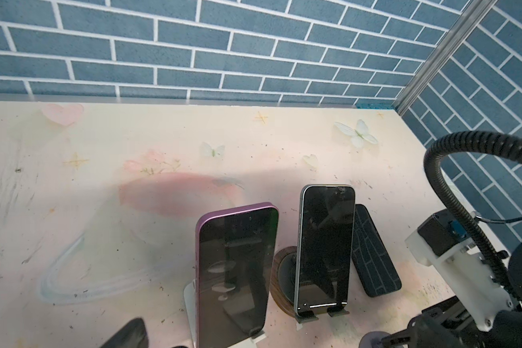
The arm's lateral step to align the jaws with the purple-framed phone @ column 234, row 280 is 3.9 cm left.
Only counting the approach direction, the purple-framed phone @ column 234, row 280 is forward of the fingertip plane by 10.5 cm.
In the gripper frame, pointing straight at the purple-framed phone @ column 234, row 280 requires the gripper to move down.
